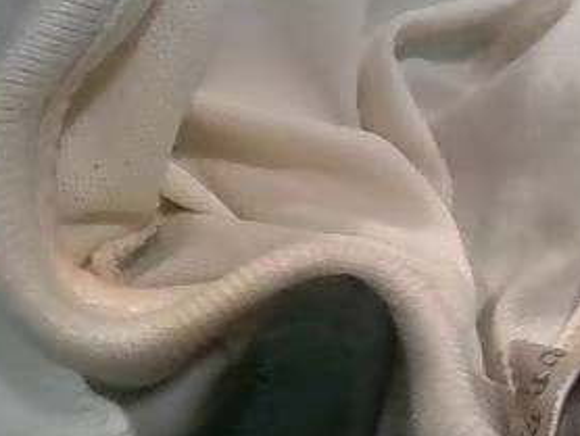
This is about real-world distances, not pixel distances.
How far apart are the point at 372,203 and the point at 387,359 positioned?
44mm

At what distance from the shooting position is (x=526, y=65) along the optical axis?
115 mm

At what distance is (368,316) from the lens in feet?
0.304

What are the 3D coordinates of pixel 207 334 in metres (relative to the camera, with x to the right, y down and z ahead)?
(-0.010, 0.014, 0.106)

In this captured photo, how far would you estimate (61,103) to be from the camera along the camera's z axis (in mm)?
106

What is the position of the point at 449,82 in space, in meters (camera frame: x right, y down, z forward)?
(0.024, -0.021, 0.130)

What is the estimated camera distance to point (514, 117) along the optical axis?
0.386 ft

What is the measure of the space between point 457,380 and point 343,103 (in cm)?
5.1

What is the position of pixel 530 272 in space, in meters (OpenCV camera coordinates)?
(0.031, 0.007, 0.107)

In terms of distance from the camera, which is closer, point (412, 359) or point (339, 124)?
point (412, 359)

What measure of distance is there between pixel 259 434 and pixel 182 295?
0.137 feet

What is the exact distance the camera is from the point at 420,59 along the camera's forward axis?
0.133m

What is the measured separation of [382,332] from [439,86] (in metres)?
0.051

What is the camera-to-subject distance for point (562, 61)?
0.112m

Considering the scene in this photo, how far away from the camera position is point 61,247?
113 mm

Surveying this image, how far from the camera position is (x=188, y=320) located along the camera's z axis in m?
0.106

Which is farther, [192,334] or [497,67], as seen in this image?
[497,67]

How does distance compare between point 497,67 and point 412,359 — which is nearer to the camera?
point 412,359

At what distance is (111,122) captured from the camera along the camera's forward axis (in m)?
0.111

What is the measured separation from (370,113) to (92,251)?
0.147 ft

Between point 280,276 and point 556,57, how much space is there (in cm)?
4.8
